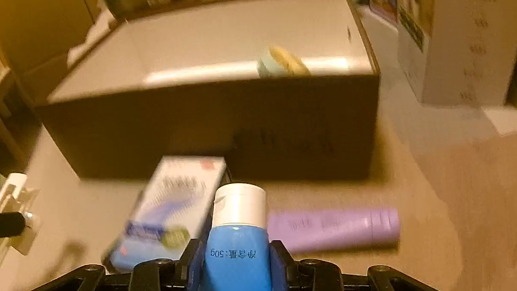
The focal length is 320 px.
> For a robot that picked up the white cap at pixel [239, 203], which way would it carry it to reach the brown box at pixel [113, 118], left or right in the frame?
left
> Taking the purple tube as the fixed target, in which direction, right or left, must the brown box at pixel [113, 118] travel within the frame?
right
> To get to the white cap at pixel [239, 203], which way along the depth axis does the purple tube move, closer to the camera or farther from it?
closer
> I'm curious, is the white cap at pixel [239, 203] narrower than 4 centimetres?
yes
> In screen terms, is the purple tube up or down from the brown box at pixel [113, 118]?
down
> Seen from the camera, does the white cap at pixel [239, 203] have to move closer or farther to get over to the brown box at pixel [113, 118]?
farther
> From what you can see on screen, is the white cap at pixel [239, 203] up or down from the brown box at pixel [113, 118]?
down
